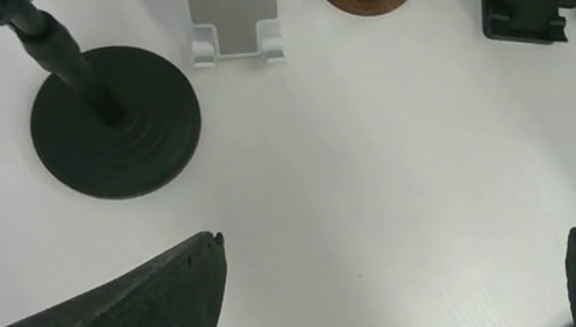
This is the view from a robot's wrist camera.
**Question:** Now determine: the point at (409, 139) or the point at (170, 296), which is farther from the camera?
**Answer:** The point at (409, 139).

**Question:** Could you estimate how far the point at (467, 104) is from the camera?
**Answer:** Around 0.471 m.

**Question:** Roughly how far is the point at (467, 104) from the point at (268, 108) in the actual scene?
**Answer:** Around 0.162 m.

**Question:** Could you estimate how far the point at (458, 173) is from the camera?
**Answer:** Around 0.457 m.

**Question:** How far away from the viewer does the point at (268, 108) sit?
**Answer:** Around 0.464 m.

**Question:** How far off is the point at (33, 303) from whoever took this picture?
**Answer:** Around 0.427 m.

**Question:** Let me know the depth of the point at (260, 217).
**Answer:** Around 0.445 m.

